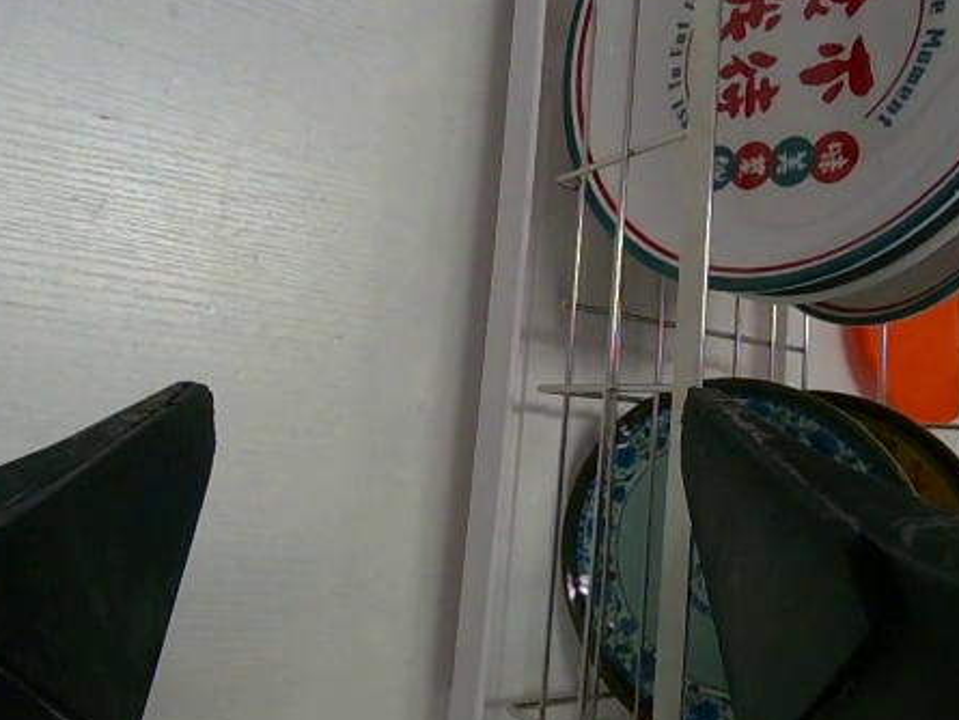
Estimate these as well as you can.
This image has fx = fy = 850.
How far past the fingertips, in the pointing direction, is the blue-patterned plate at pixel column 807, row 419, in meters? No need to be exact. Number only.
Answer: 0.10
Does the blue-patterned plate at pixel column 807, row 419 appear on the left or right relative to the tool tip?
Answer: right
